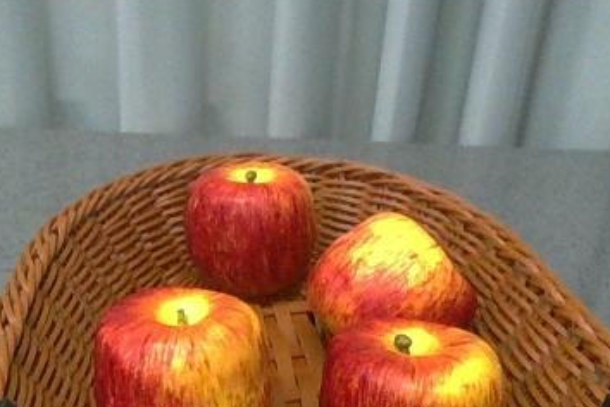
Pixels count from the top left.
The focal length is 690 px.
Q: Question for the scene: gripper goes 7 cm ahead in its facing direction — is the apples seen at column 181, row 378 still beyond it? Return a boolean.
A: True
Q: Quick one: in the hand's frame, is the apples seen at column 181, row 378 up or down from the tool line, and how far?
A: Down 8.3 cm
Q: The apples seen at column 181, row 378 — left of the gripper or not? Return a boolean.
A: True
